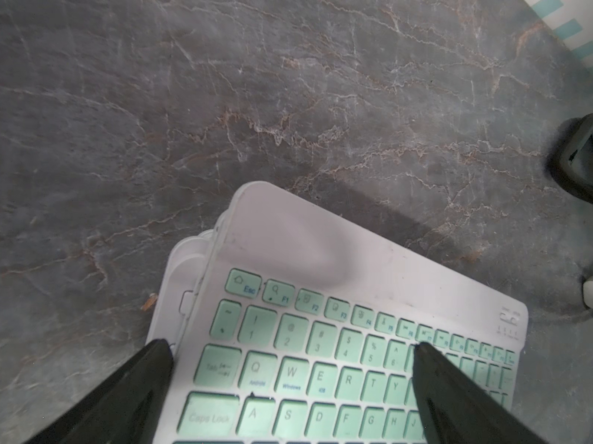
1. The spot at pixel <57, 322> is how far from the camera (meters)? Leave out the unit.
0.105
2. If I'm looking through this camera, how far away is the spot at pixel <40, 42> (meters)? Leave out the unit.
0.100
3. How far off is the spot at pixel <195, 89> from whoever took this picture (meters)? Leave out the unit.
0.128
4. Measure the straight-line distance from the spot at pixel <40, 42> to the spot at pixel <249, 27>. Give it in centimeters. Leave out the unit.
9.7
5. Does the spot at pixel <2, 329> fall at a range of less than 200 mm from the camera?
yes
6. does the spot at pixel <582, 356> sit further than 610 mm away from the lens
no
